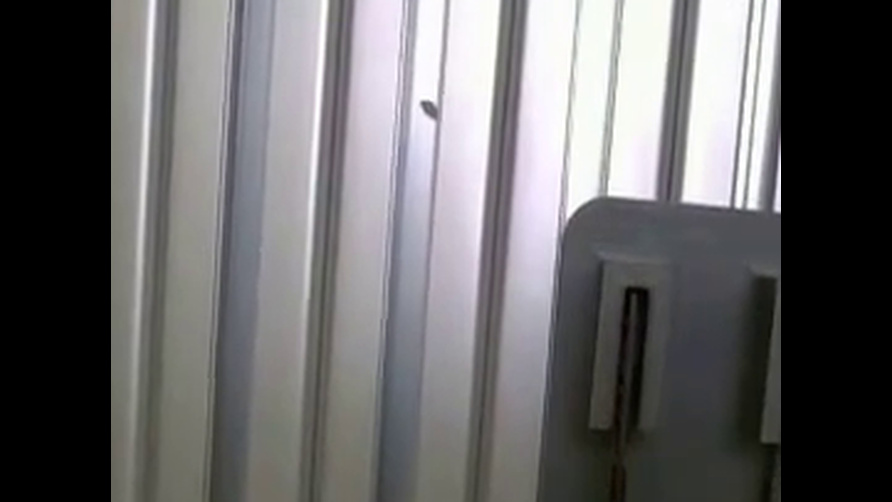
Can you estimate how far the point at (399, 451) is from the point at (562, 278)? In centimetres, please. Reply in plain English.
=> approx 5.8 centimeters
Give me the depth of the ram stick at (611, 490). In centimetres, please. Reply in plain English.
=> Close to 21.6 centimeters.
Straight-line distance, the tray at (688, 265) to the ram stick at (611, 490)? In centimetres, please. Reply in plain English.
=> Straight line: 5.4 centimeters.
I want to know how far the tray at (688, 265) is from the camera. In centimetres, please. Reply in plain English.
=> 21.6 centimeters from the camera.
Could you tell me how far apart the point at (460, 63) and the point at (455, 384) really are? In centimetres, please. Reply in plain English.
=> 7.5 centimeters
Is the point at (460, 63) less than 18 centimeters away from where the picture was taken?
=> No
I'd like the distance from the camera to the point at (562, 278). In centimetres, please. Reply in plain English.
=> Looks like 22.4 centimeters.
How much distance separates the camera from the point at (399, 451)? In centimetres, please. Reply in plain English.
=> 23.6 centimeters or so.
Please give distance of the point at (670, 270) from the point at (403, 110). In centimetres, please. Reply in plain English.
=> Close to 7.3 centimeters.
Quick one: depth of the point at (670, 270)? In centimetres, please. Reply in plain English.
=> Estimated at 21.7 centimeters.
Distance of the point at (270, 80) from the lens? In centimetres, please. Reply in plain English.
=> 24.0 centimeters, roughly.
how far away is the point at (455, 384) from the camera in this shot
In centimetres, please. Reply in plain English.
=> I'd say 23.3 centimeters.
